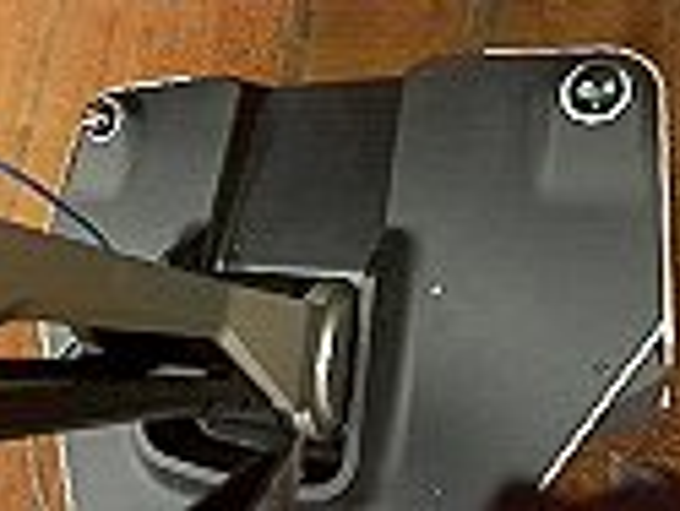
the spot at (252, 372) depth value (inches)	12.7
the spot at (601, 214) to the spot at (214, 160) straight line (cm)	37.6
